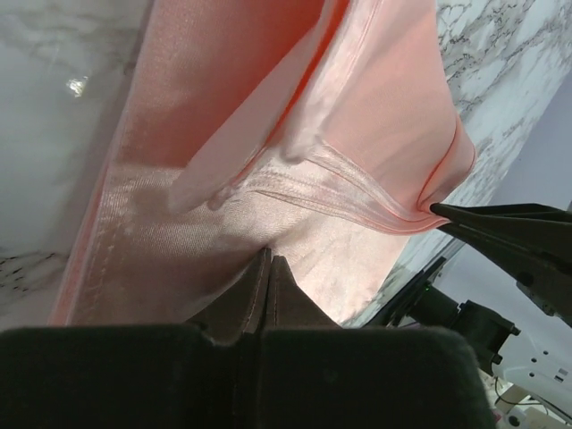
<question>farther from camera: the spot at [498, 96] or the spot at [179, 92]?</question>
<answer>spot at [498, 96]</answer>
<question>Along the viewing direction, how far away is the spot at [371, 366]? Report lengths in cm. Leave out the unit.</question>
<answer>3.1</answer>
<question>What's the z-distance of the spot at [219, 70] from the camera? Report lengths in cm. Leave out the unit.</question>
<answer>8.6</answer>
<question>Estimate how far from the lens the spot at [208, 172] is. Report lengths in cm. Leave out the unit.</question>
<answer>9.6</answer>
<question>The spot at [317, 244] is it farther from camera than the spot at [444, 258]? Return a boolean.</question>
<answer>false</answer>
<question>dist the spot at [444, 258] to the spot at [208, 172]? Report lengths in cm. Leave out the unit.</question>
<answer>60.2</answer>
